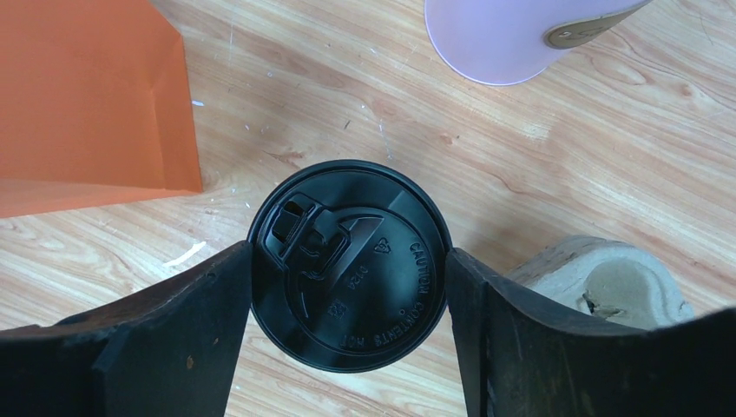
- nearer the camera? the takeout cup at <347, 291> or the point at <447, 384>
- The takeout cup at <347, 291> is nearer the lens.
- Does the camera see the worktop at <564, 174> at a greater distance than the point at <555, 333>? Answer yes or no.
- Yes.
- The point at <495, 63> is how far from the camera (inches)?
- That's 9.3 in.
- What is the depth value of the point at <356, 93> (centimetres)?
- The camera is 26.5 cm from the point at <356, 93>.
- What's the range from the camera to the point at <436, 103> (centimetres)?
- I'd estimate 26.7 cm.
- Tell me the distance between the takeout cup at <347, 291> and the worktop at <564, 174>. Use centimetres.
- Somewhere around 20.9 cm.
